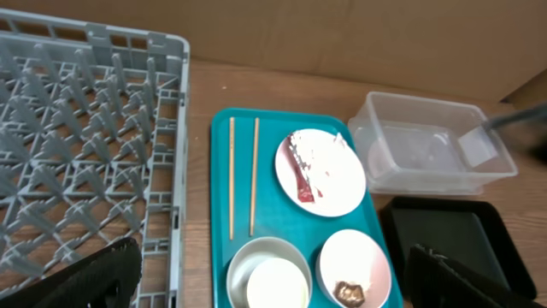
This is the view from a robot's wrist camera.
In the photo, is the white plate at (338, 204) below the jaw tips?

No.

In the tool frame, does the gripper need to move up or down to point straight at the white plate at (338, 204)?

Down.

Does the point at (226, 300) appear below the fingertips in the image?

Yes.

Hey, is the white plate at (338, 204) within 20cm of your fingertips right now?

No.

